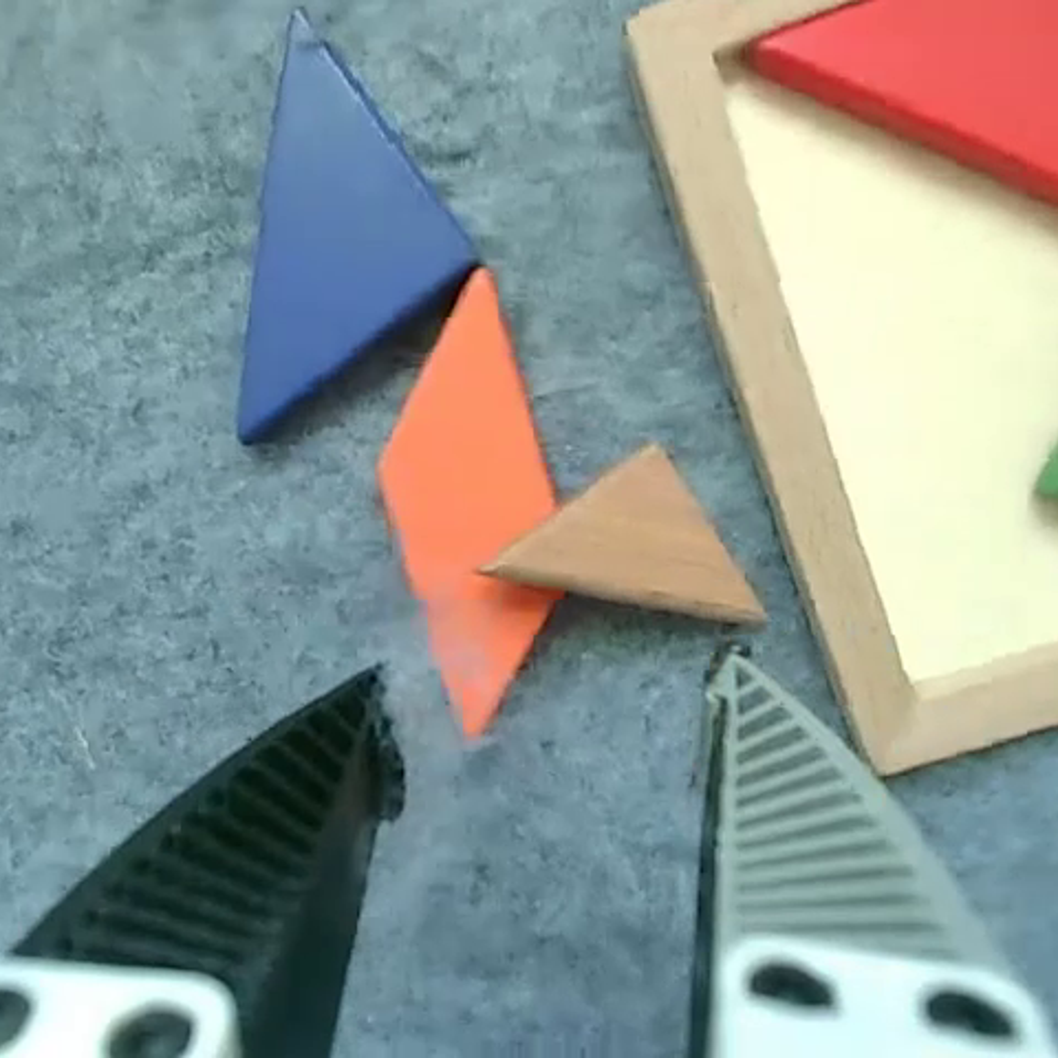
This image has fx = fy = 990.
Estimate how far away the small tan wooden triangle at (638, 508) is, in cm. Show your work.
Actual span ~ 2.4 cm
Edges: (621, 603), (650, 445)
Span in the image = sqrt((650 - 621)**2 + (603 - 445)**2) = 161 px
Distance from the camera = focal length * actual span / span in the image = 990 * 2.4 / 161 = 14.8 cm
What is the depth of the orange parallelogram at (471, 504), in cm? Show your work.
Actual span ~ 2.5 cm
Edges: (392, 528), (551, 482)
Span in the image = sqrt((551 - 392)**2 + (528 - 482)**2) = 166 px
Distance from the camera = focal length * actual span / span in the image = 990 * 2.5 / 166 = 14.9 cm
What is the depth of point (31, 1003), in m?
0.072
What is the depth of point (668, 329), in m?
0.152
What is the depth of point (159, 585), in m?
0.166
